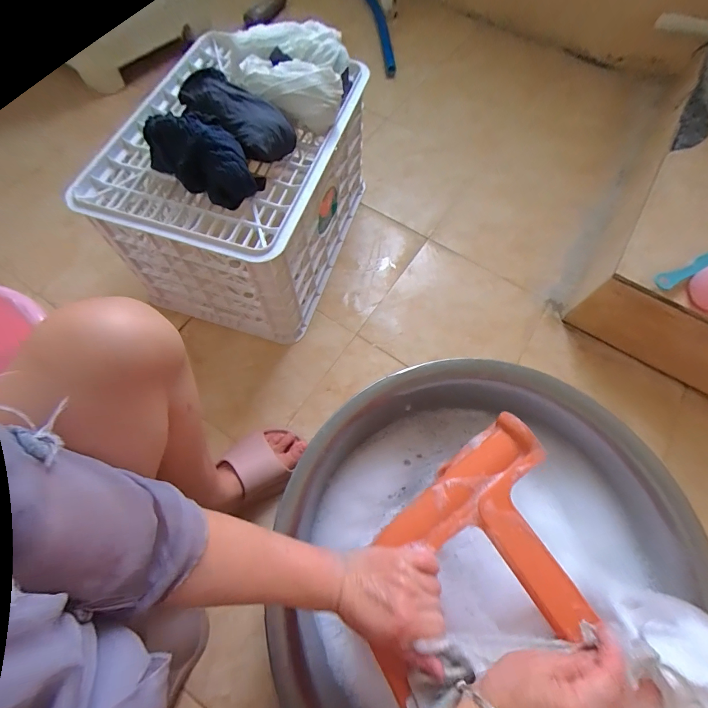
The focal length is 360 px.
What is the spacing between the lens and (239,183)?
496 millimetres

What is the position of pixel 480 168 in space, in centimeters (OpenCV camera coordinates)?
(34.4, -50.5, 98.6)

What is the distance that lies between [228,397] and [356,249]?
1.351 feet

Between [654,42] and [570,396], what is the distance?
3.848 ft

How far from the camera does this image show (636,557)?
0.502m

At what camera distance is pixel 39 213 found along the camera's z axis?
0.789 metres

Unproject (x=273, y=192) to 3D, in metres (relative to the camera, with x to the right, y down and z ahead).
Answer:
(-0.119, -0.241, 0.539)

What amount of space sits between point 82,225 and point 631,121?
1.480 meters

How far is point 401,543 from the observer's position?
378mm

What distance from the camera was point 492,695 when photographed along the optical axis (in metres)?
0.279

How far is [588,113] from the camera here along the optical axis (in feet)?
3.598

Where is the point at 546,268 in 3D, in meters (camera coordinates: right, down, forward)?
(0.433, -0.191, 0.811)

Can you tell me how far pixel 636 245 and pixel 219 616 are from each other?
91.3 centimetres

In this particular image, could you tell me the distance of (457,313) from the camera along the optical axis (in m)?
0.750

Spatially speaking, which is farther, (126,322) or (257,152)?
(257,152)

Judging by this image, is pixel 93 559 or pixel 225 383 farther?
pixel 225 383

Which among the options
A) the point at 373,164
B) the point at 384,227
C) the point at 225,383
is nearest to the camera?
the point at 225,383

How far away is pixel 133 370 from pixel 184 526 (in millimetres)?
130

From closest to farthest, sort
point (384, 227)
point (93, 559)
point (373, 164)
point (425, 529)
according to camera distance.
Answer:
1. point (93, 559)
2. point (425, 529)
3. point (384, 227)
4. point (373, 164)

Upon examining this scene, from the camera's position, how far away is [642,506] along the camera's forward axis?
0.511 m

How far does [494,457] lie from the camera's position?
15.14 inches

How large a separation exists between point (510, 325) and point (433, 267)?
20.9 cm

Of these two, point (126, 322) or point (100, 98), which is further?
point (100, 98)
